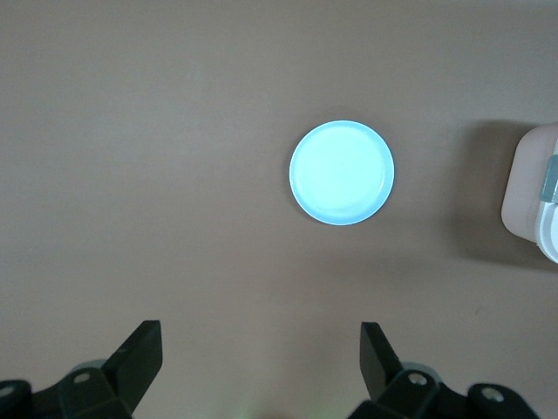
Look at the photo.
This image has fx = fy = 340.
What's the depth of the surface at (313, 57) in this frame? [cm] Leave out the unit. 60.0
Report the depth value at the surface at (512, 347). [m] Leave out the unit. 0.656
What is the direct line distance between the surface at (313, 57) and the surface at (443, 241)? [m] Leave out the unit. 0.415
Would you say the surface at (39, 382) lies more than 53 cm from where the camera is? yep
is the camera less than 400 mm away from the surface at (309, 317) nope
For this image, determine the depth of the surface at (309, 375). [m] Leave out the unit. 0.682
